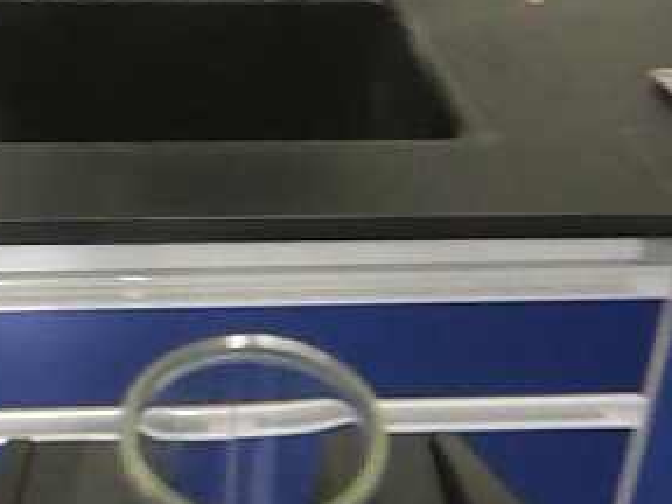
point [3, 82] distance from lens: 136 cm
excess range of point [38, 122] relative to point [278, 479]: 130 cm
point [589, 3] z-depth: 143 cm
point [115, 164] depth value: 99 cm
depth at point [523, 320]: 106 cm
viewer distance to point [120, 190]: 95 cm
